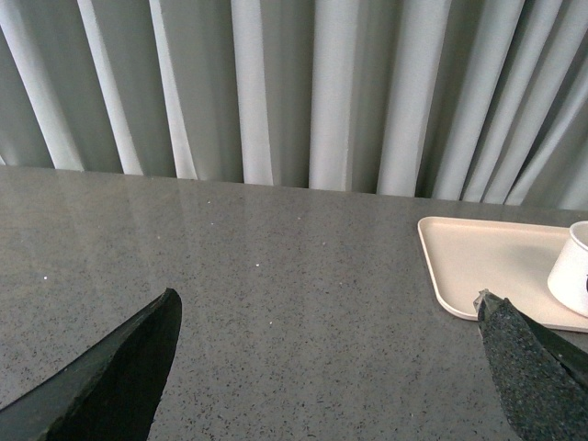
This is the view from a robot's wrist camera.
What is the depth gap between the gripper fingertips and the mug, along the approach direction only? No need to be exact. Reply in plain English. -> Looks like 10 inches.
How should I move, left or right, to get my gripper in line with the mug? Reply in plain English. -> Right, judging by the image.
